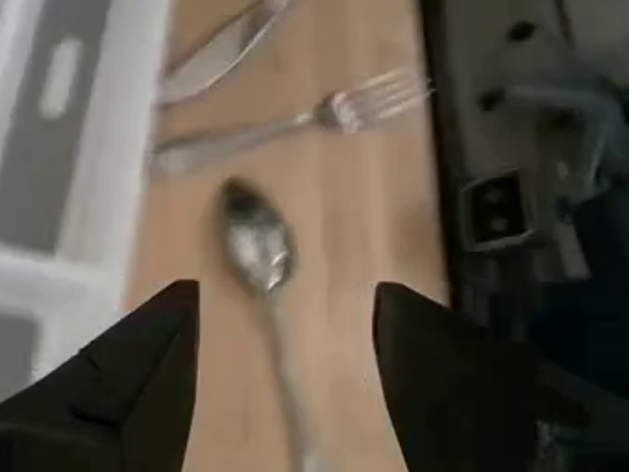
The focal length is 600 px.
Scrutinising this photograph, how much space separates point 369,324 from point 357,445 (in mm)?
63

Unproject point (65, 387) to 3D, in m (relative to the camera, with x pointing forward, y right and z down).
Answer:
(0.064, -0.028, 0.017)

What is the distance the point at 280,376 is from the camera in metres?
0.297

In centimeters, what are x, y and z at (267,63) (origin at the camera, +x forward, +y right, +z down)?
(34.7, -2.8, -10.1)

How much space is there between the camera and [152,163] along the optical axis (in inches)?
11.14

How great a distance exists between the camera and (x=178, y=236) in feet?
0.929

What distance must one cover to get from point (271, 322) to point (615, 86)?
1977 millimetres

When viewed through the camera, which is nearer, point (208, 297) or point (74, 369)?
point (74, 369)

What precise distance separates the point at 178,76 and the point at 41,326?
148 millimetres

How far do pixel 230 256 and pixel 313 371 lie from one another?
72 millimetres

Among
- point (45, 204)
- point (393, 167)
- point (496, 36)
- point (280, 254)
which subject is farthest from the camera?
point (496, 36)

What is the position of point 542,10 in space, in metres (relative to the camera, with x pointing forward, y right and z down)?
(2.128, 0.757, -0.764)

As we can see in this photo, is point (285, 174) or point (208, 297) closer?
point (208, 297)

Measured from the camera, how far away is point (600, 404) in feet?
0.229

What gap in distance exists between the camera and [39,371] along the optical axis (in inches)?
8.90

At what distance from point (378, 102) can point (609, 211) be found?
846 millimetres

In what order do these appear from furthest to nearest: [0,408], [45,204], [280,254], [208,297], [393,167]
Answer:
[393,167] → [280,254] → [208,297] → [45,204] → [0,408]

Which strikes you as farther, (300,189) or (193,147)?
(300,189)

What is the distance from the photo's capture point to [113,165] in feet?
0.792

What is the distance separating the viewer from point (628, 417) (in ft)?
0.220

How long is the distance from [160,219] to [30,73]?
0.090 m

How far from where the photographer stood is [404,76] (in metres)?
0.418

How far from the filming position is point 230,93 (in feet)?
1.067
